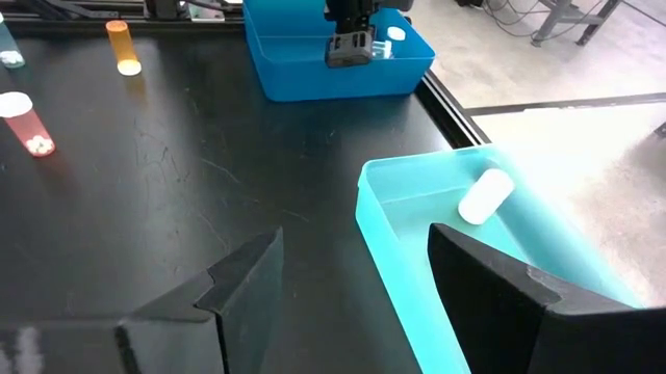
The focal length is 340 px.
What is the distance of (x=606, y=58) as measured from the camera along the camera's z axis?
2.840m

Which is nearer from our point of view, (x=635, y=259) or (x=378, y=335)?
(x=378, y=335)

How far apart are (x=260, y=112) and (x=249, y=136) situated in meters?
0.048

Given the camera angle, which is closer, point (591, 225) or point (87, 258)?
point (87, 258)

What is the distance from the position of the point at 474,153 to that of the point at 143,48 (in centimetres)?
47.6

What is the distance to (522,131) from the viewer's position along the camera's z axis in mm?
1988

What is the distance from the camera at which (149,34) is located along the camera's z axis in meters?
0.510

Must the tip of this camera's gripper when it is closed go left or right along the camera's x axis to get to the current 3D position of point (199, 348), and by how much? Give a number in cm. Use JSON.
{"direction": "left", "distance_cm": 3.0}

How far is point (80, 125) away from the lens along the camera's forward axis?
1.237ft

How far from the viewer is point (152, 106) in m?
0.416

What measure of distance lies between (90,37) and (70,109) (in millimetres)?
162

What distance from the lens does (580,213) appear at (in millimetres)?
1626

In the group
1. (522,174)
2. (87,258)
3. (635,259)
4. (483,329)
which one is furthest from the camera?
(635,259)

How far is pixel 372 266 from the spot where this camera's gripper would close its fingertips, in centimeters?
22.9

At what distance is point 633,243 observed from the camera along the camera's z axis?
1.555 metres

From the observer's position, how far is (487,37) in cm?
273.4

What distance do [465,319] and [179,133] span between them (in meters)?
0.388

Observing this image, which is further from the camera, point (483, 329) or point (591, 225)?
point (591, 225)

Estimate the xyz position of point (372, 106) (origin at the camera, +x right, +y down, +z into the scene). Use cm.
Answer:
(6.1, -11.5, 49.4)

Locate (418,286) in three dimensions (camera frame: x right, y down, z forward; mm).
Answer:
(67, 76, 255)

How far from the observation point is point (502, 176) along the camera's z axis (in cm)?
34.7

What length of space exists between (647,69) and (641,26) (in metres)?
0.989

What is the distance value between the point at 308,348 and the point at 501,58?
284.9 cm

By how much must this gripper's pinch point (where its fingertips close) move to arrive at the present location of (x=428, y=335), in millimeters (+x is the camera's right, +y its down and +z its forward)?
(63, 94, 143)

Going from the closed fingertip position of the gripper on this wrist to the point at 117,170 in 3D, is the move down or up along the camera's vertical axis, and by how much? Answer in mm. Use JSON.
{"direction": "up", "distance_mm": 34}

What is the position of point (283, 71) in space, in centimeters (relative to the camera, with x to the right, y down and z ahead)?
(-5.8, -14.2, 42.0)

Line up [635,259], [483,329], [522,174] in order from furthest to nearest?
[635,259]
[522,174]
[483,329]
